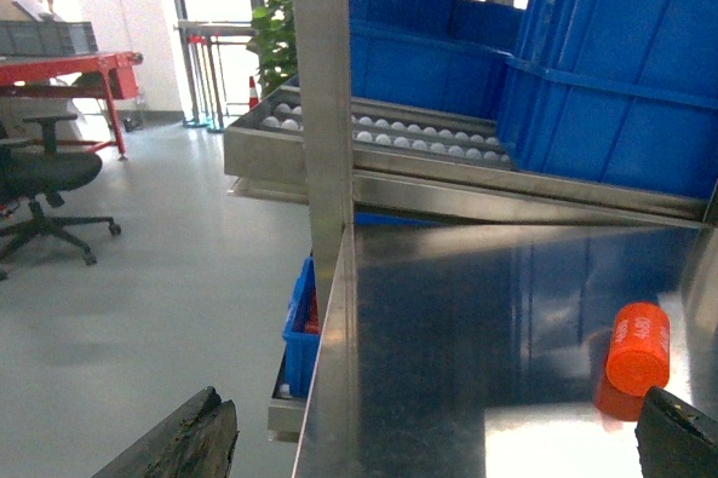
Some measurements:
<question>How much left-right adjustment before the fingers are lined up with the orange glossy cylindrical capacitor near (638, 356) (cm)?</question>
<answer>From here, 19.6 cm to the right.</answer>
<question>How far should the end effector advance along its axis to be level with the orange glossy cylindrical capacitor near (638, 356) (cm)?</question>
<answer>Approx. 23.9 cm.</answer>
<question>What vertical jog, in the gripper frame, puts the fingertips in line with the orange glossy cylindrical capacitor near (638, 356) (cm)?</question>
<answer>Move the gripper 17.2 cm down.</answer>
